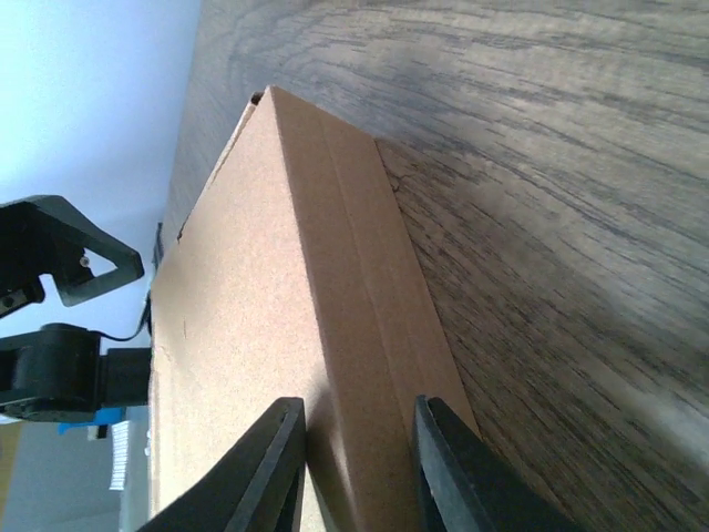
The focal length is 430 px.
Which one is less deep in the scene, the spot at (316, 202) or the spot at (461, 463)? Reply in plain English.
The spot at (461, 463) is closest.
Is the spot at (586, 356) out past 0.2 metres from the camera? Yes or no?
No.
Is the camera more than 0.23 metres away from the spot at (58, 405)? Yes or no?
Yes.
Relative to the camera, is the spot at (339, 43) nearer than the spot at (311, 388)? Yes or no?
No.
